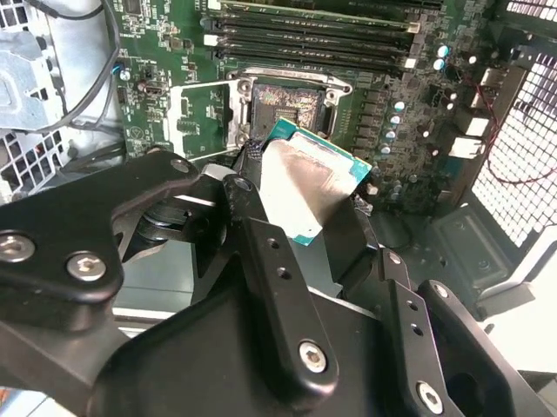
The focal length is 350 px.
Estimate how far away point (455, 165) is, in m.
0.31
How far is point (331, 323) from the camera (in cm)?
8.0
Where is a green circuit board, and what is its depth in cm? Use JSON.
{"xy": [184, 43], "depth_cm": 26.6}
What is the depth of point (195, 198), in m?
0.10
